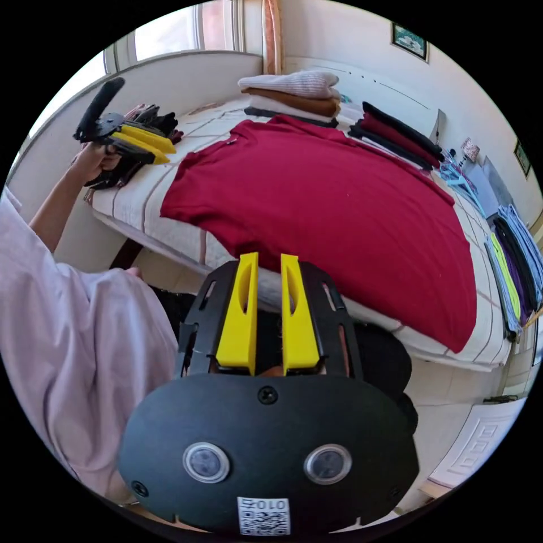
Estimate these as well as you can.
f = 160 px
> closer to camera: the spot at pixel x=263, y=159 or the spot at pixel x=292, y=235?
the spot at pixel x=292, y=235
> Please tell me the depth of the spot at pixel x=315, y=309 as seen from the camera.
~8.0 cm
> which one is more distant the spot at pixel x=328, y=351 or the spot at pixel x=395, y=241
the spot at pixel x=395, y=241
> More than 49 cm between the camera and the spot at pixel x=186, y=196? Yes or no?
no
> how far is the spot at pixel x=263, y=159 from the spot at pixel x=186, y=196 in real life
~16.7 cm
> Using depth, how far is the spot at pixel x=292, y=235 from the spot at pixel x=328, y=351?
~17.5 cm
